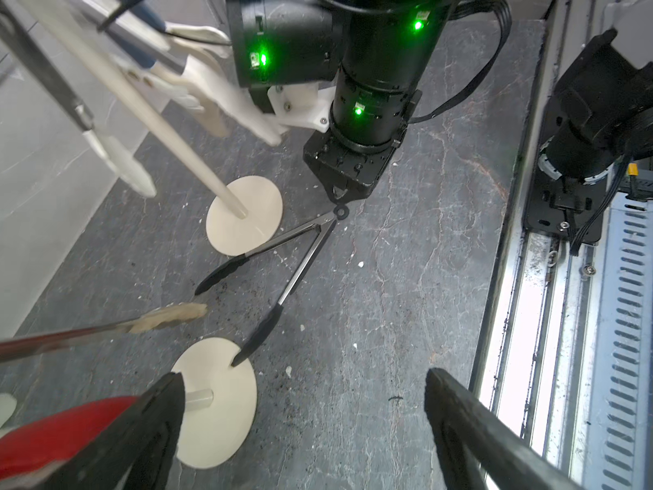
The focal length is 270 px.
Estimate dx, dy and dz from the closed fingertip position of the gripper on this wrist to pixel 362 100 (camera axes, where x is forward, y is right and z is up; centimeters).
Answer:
(8.8, 3.1, 13.9)

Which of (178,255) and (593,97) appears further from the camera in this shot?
(178,255)

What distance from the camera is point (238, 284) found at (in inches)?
16.07

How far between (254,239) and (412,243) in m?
0.233

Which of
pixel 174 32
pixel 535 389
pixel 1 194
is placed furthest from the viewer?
pixel 1 194

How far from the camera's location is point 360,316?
14.09 inches

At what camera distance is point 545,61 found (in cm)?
43.1

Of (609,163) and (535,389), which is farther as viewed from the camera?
(609,163)

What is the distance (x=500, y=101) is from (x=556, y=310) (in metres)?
0.288

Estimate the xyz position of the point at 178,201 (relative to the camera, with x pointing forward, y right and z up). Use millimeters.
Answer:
(492, -281, 78)

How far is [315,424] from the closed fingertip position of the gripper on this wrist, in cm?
27.3

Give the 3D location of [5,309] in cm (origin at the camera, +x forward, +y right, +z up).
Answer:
(46.5, -60.0, -11.4)

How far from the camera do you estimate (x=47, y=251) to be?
49.9 centimetres

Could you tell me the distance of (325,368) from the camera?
1.132 ft

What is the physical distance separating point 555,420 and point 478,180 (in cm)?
26.1

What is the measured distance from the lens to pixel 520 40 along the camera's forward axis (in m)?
0.458

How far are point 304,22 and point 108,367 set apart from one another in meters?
0.509

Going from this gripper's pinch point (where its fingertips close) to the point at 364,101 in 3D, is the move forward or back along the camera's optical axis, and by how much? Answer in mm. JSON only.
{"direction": "forward", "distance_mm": 88}

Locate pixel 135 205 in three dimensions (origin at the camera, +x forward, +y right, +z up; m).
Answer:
(0.513, -0.384, 0.075)

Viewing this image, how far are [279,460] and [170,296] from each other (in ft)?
0.892

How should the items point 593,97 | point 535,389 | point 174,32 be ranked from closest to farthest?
point 174,32 → point 593,97 → point 535,389

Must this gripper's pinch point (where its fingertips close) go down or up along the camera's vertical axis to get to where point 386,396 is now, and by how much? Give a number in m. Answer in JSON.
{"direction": "down", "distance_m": 0.113}

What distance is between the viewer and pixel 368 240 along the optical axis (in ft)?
1.286

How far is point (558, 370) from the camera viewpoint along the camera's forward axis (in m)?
0.303

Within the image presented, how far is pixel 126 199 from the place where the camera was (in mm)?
522

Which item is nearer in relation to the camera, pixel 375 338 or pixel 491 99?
pixel 375 338

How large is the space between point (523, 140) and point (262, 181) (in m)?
0.389
